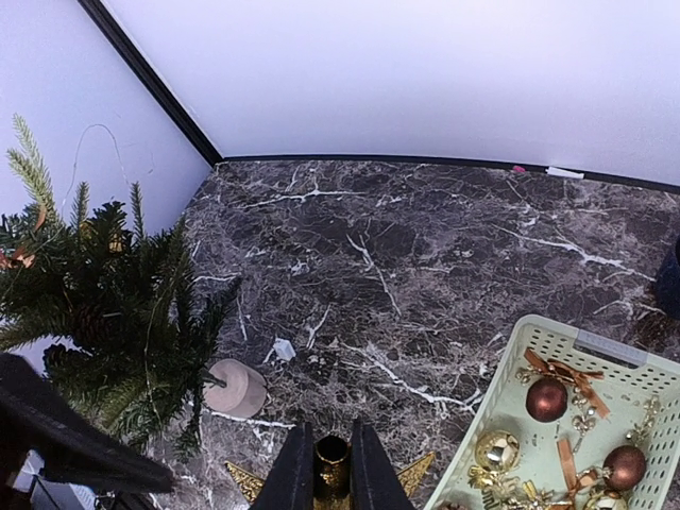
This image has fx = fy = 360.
Q1. Measured horizontally, which side edge of the photo is a shorter distance from the gold ornament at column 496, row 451: left or right?
[A] right
[B] left
A1. A

Q2. Of the two upright gridlines in a rule-of-thirds overlay, which one, right or left, is more distant from the pale green basket at column 627, row 387?
[A] left
[B] right
A2. A

Q3. To tow the gold ornament toward the nearer side edge of the picture, do you pull it left?
[A] yes
[B] no
A3. B

Q4. Is it false that the pale green basket at column 627, row 387 sits right of the photo's centre?
[A] yes
[B] no
A4. B

